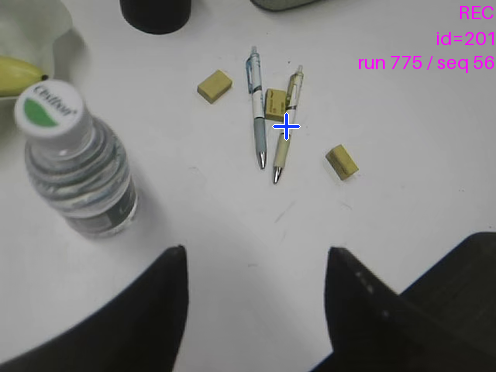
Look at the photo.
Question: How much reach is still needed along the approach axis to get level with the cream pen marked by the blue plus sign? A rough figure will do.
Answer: Around 11 inches forward.

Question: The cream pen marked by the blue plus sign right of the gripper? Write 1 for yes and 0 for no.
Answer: 1

